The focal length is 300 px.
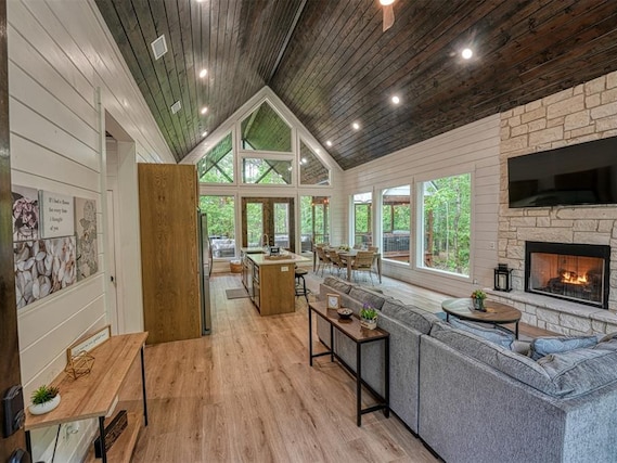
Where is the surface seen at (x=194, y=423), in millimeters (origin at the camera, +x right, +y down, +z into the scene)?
(-864, 1453, 2234)

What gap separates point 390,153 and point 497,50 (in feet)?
11.4

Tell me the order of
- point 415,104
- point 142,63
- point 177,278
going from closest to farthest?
point 142,63
point 177,278
point 415,104

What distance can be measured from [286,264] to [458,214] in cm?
336

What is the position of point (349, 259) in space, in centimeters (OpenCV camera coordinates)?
(90, 62, 653)

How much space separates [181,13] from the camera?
2881 millimetres

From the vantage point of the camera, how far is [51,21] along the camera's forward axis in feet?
4.95

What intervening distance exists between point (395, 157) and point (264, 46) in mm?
3698

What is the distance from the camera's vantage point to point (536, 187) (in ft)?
13.4

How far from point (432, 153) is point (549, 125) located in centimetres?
211

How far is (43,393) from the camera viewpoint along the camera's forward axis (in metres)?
1.26

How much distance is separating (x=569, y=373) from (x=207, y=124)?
24.1 feet

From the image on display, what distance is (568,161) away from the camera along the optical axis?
375cm

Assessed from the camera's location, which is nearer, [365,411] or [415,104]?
[365,411]

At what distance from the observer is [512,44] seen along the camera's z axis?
143 inches

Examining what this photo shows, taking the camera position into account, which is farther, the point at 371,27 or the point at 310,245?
the point at 310,245

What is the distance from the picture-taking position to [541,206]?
4.07m

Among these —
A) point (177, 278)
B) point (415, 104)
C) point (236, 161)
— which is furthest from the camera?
point (236, 161)

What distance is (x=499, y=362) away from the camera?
1.55 m

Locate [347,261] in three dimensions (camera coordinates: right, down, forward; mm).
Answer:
(860, 673, 6602)

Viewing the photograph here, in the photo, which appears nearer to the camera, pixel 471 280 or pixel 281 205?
pixel 471 280

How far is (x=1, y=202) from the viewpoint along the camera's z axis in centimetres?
66

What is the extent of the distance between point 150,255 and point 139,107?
178 cm
